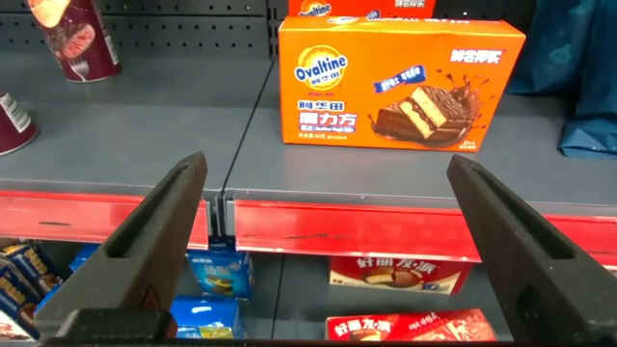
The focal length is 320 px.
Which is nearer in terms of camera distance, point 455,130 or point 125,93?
point 455,130

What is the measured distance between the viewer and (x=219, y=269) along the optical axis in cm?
56.4

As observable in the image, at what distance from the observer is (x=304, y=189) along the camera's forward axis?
0.794 feet

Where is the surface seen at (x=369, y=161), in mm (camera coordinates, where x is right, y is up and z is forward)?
(53, 10, 270)

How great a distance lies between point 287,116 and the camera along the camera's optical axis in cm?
27.3

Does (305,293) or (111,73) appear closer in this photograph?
(111,73)

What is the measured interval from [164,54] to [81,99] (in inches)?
5.98

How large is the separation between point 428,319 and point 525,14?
45.3 cm

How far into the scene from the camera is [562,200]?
232 millimetres

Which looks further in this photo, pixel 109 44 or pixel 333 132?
pixel 109 44

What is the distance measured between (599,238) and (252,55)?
43.6 cm

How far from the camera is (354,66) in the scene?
0.800 ft

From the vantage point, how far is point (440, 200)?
233 millimetres

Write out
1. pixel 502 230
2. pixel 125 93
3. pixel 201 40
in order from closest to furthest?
pixel 502 230 < pixel 125 93 < pixel 201 40

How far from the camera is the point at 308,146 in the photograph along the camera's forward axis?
0.287 metres

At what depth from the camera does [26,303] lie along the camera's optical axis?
1.775ft

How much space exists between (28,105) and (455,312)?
0.640m

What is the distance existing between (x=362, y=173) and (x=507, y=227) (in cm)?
17.2

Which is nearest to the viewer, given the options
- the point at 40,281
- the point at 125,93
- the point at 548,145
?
the point at 548,145

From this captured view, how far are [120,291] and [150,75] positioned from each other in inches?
16.47

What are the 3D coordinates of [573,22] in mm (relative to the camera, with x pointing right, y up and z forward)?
(275, 156, 324)

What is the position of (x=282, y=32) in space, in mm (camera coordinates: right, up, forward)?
(-18, 105, 233)

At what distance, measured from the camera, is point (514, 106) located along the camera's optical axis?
1.135ft
